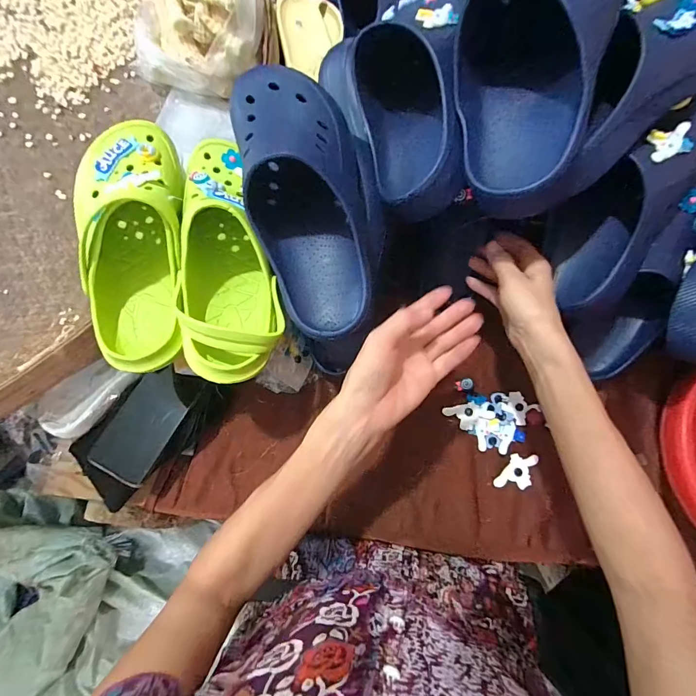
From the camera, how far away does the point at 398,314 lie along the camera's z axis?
1.049 feet

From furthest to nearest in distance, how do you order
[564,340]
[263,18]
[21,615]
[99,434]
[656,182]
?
[21,615], [263,18], [99,434], [656,182], [564,340]

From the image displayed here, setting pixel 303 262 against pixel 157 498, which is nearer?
pixel 303 262

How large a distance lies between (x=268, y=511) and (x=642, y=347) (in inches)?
18.96

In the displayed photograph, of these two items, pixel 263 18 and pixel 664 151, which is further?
pixel 263 18

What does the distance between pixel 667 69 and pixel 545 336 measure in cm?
26.3

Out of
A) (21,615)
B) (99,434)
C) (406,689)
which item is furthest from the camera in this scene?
(21,615)

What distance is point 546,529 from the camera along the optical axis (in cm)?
47.4

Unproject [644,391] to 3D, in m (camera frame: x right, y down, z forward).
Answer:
(0.391, 0.057, 0.510)

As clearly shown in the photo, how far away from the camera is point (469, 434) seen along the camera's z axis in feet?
1.672

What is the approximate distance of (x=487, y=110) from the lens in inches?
14.37

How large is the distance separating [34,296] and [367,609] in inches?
24.04

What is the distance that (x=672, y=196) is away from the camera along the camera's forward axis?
403 millimetres

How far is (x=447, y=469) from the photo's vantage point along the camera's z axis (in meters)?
0.506

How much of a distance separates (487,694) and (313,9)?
0.939 m

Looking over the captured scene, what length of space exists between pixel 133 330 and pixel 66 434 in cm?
20.3

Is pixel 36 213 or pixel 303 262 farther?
pixel 36 213

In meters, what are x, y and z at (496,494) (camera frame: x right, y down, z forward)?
(0.189, 0.186, 0.489)

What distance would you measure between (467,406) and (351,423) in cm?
25.7

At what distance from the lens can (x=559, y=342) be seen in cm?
34.8

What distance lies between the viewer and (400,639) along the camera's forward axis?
30.4 centimetres

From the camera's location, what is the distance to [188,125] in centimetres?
60.5

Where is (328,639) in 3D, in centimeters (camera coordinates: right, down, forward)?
(-1.4, 20.4, 27.0)
